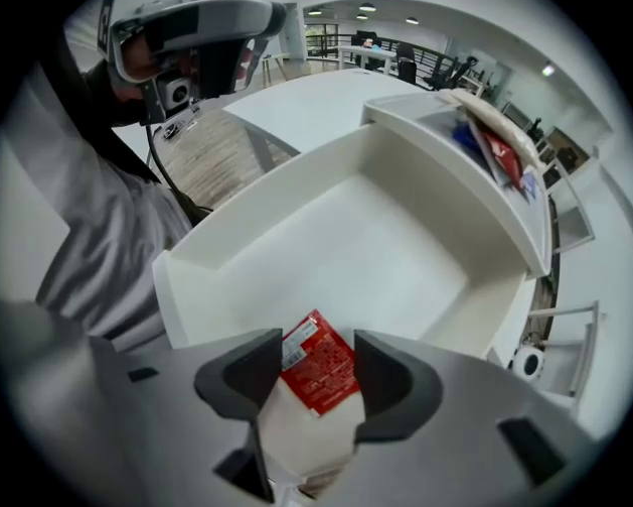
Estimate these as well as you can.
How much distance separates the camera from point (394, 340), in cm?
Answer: roughly 7.8 cm
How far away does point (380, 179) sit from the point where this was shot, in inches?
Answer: roughly 5.3 in
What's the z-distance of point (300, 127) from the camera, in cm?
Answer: roughly 20.9 cm
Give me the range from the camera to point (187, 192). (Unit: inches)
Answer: roughly 47.7 in
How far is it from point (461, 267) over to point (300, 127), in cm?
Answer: roughly 29.1 cm
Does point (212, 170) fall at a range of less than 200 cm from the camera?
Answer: yep
